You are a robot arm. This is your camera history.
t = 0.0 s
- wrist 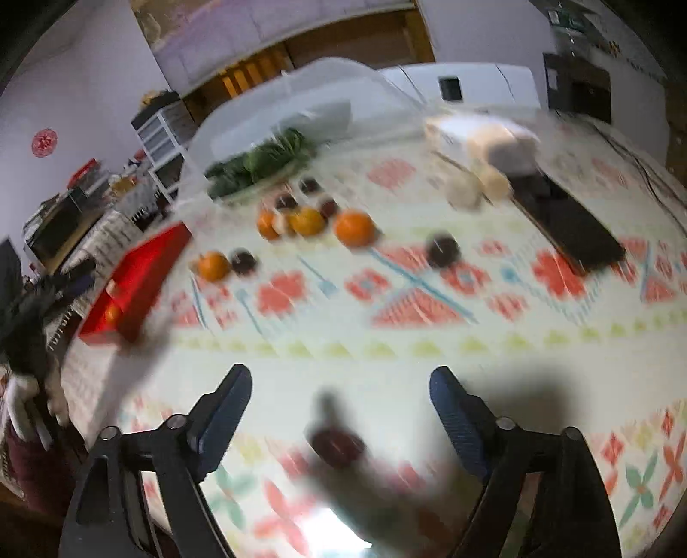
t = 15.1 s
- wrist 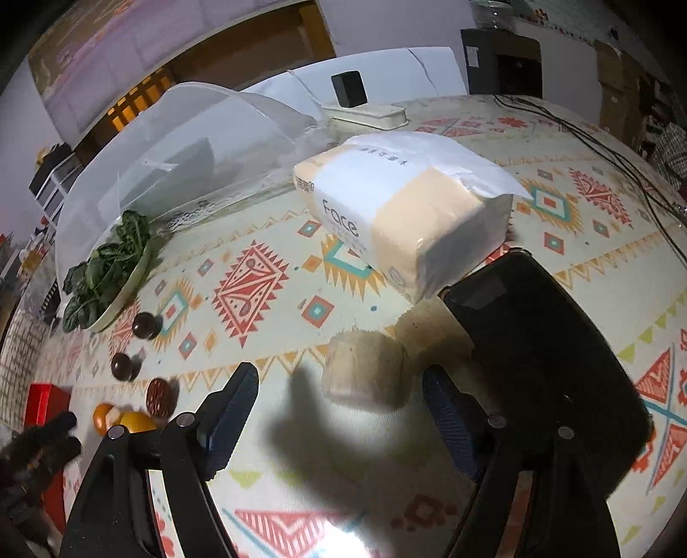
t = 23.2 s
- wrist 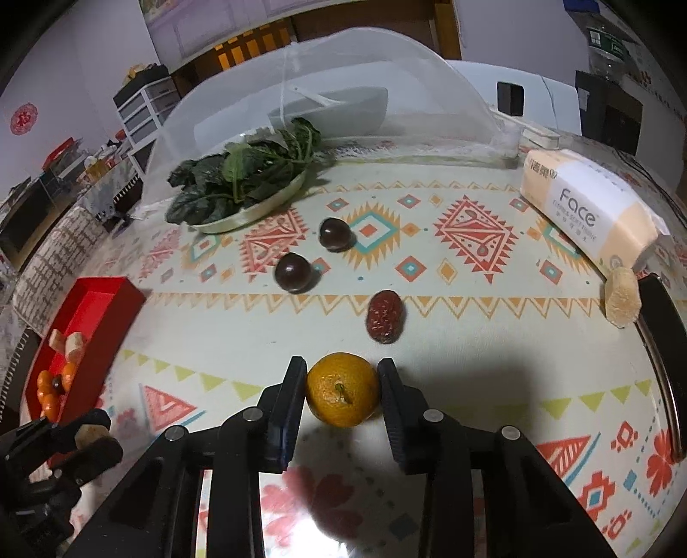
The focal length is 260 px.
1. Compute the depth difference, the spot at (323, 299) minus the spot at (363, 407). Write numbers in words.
eight centimetres
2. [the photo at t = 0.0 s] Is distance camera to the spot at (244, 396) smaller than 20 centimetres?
yes
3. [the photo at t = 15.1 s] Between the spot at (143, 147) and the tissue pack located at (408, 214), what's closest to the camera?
the tissue pack located at (408, 214)
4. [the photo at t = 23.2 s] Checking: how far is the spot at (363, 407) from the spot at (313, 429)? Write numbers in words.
four centimetres
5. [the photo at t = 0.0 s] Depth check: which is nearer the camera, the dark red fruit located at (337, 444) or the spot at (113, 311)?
the dark red fruit located at (337, 444)
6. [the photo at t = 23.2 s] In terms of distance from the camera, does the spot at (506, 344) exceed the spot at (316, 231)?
no
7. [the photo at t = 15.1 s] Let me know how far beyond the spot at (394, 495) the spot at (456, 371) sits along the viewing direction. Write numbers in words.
three centimetres
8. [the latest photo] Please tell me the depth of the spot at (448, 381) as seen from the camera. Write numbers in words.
thirteen centimetres
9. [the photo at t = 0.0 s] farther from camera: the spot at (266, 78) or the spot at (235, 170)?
the spot at (266, 78)
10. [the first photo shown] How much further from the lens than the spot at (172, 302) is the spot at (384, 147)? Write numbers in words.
ten centimetres
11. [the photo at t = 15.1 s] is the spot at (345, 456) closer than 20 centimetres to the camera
yes
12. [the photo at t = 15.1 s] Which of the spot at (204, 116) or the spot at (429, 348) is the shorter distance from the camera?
the spot at (429, 348)
